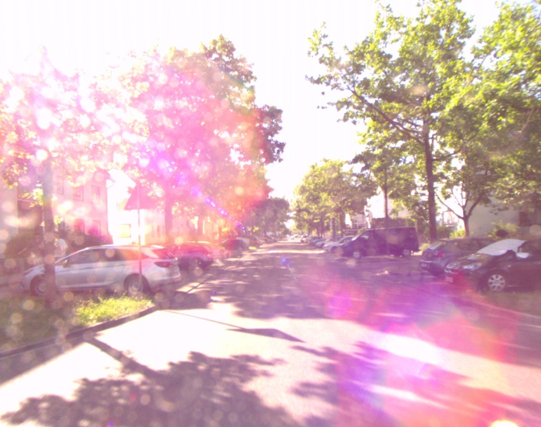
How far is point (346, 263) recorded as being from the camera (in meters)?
23.7

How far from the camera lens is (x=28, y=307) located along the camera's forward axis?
9.18m

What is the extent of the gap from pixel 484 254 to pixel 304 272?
7.81m

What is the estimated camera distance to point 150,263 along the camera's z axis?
11.1 metres

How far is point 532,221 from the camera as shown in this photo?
28.6 m

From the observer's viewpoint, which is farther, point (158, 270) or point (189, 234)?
point (189, 234)

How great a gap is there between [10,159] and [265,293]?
7.43 meters

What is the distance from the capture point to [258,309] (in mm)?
9053

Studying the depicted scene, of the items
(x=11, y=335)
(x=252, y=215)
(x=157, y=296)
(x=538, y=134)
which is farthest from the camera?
(x=252, y=215)

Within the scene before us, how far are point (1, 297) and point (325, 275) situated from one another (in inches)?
445

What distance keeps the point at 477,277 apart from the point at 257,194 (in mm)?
27249

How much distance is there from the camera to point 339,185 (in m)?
40.9

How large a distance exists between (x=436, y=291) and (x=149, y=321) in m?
8.46

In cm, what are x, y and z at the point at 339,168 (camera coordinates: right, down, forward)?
(658, -425, 3892)

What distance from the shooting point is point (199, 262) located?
19751mm

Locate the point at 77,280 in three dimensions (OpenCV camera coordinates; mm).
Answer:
(-5449, 1896, 10838)

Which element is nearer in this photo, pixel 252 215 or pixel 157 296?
pixel 157 296

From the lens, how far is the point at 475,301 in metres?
9.60

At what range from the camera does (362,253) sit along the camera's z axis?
25.2 meters

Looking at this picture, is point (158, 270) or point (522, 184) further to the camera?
point (522, 184)

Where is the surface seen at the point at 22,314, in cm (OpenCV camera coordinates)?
(-561, 229, 862)

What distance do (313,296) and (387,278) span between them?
5.92m

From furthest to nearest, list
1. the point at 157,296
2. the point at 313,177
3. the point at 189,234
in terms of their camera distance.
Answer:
the point at 189,234, the point at 313,177, the point at 157,296
